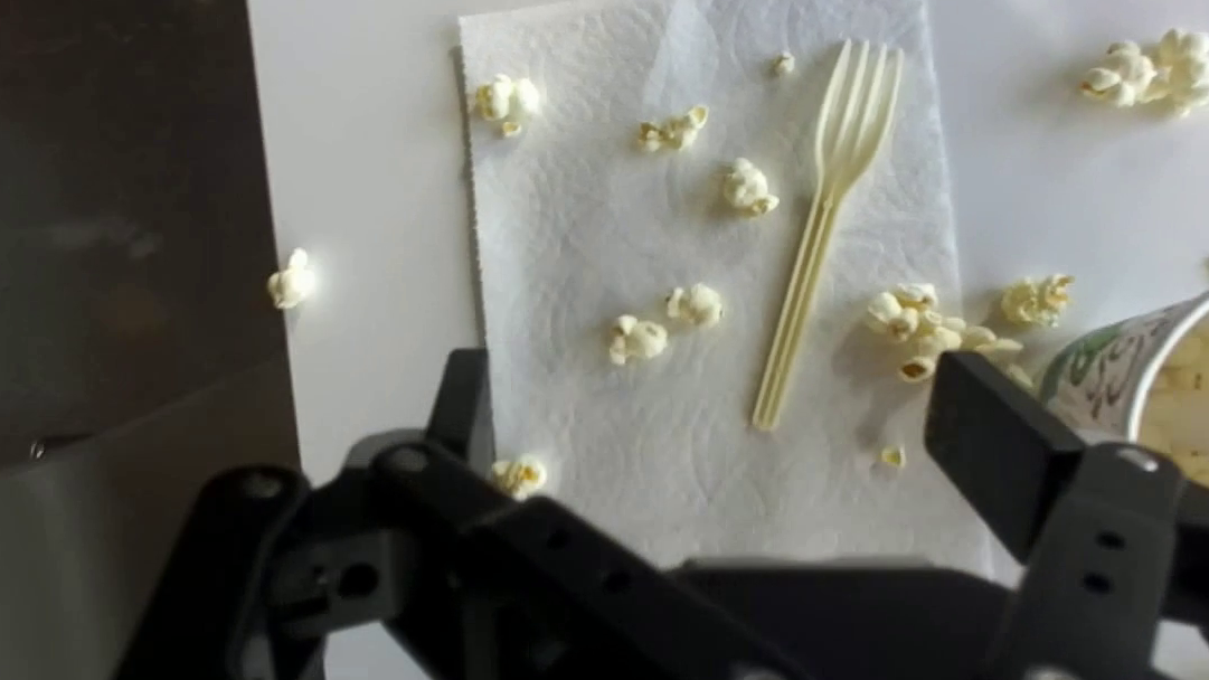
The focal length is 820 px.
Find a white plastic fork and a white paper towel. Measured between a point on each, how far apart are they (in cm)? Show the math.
White plastic fork: pixel (852, 125), depth ≈ 30.7 cm
White paper towel: pixel (608, 228), depth ≈ 32.8 cm
Offset in the image plane ≈ 9.7 cm
Depth offset = 32.8 − 30.7 = 2.1 cm
Total distance = √(offset in the image plane² + depth offset²) = √(9.7² + 2.1²) = 9.9 cm
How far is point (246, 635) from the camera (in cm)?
8.3
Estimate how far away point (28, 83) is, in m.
1.297
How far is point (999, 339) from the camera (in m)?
0.284
